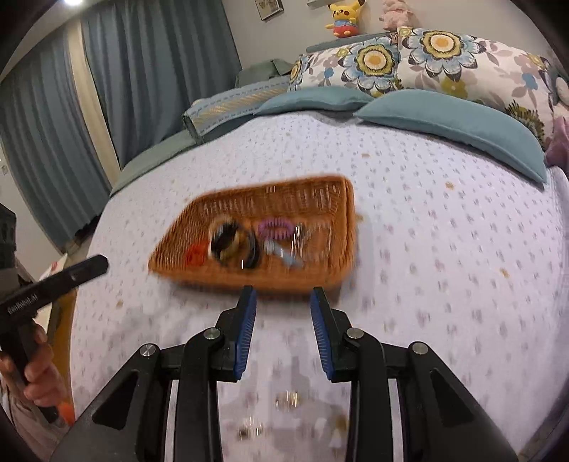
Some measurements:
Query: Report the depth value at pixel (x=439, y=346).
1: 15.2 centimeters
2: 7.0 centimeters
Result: 1
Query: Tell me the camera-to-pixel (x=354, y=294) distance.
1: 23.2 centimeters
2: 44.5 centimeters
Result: 1
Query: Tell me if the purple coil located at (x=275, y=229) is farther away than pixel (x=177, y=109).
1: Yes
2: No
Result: 2
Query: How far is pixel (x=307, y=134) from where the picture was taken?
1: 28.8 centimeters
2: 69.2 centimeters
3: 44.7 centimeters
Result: 2
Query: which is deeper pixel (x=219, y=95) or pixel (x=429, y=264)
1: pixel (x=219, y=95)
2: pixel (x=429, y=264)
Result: 1
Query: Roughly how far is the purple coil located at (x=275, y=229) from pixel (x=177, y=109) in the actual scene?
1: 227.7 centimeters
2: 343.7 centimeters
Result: 1
